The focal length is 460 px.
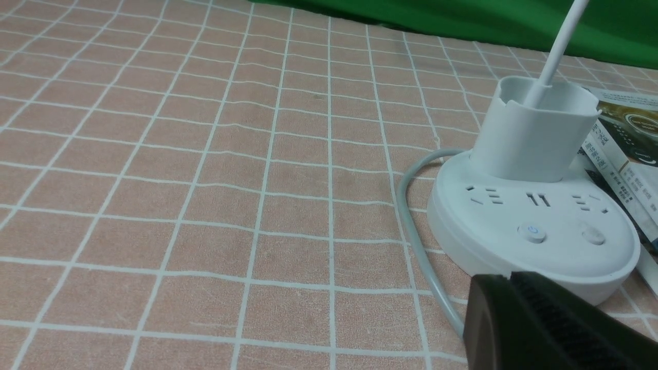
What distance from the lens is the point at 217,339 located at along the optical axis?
0.245 m

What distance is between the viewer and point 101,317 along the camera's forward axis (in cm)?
24.8

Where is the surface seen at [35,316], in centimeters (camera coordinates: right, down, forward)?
(-15.5, 6.6, 24.4)

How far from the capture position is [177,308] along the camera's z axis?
258 millimetres

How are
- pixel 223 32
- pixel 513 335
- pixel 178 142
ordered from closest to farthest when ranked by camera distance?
pixel 513 335, pixel 178 142, pixel 223 32

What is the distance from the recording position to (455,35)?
625 millimetres

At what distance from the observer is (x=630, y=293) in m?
0.303

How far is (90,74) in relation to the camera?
447 millimetres

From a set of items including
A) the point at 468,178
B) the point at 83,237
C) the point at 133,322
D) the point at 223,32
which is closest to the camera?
the point at 133,322

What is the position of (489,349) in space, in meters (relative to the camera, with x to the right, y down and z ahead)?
(0.033, 0.034, 0.099)

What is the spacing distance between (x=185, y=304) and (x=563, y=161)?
10.48 inches

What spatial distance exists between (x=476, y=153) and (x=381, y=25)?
352 millimetres

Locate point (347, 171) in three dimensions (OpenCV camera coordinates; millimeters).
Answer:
(13, -16, 374)

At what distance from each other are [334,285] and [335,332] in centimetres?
3.3

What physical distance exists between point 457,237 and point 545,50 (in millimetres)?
448

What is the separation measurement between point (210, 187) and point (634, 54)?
59.9cm

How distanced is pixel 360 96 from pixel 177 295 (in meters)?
0.288

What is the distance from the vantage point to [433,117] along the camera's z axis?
458mm

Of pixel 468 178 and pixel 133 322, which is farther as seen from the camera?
pixel 468 178

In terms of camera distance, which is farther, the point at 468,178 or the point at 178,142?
the point at 178,142

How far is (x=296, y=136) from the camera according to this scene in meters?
0.405

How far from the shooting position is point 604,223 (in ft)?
1.016
